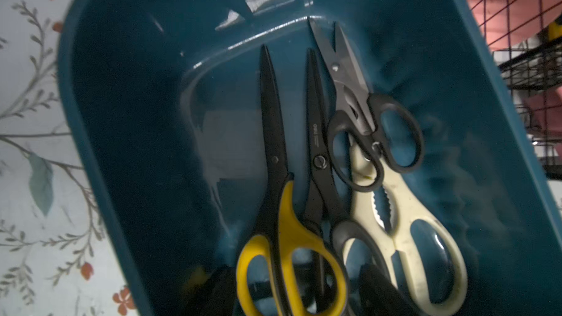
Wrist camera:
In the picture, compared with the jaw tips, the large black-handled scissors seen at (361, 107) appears higher.
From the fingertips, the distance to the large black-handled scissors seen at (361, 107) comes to 10.2 cm.
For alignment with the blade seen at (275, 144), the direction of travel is left.
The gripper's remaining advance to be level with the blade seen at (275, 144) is 6.3 cm.
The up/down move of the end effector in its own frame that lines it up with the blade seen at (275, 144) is 3.3 cm up.
